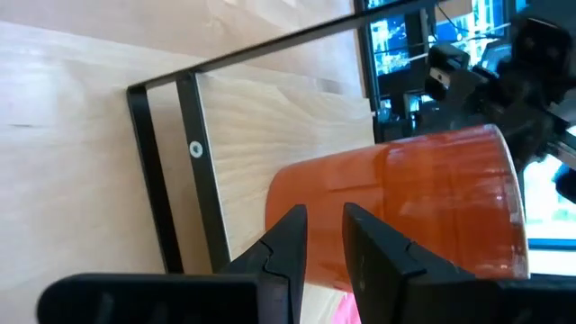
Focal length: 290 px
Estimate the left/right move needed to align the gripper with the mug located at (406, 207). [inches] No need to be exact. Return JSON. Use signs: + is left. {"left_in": -2}
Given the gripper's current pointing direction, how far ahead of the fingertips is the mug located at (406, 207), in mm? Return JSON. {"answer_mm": 27}
